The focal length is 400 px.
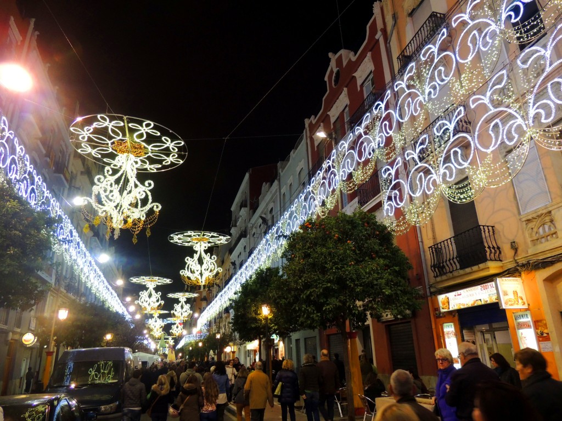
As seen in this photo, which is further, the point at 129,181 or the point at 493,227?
the point at 129,181

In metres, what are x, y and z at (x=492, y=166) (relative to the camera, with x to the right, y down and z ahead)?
(5.78, -1.21, 11.09)

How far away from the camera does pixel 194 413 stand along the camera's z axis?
26.4 ft

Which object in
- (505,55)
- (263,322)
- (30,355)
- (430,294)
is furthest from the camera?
(30,355)

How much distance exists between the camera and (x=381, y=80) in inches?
702

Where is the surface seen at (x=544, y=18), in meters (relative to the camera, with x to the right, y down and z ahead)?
(6.49, -4.74, 9.98)

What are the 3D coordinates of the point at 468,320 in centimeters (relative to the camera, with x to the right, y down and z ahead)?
(568, 334, 1228)

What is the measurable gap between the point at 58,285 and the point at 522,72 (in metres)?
28.6

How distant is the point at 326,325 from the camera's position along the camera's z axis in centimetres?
1266

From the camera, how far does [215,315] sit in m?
58.0

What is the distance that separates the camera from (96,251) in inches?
1833

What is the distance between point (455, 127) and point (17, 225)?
13.3 m

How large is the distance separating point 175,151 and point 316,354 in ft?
48.9

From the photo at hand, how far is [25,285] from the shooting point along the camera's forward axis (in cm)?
1198

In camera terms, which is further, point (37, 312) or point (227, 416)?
point (37, 312)

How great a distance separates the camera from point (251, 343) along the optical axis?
39.0 m

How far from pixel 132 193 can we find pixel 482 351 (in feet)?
40.3

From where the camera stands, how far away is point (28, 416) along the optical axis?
5.66 metres

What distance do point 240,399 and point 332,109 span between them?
17.0 meters

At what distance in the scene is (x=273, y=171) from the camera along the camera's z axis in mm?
48594

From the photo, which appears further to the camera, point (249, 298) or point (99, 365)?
point (249, 298)

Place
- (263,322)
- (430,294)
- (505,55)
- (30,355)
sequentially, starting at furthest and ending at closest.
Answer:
(30,355) → (263,322) → (430,294) → (505,55)

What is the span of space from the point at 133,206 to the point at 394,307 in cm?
1032
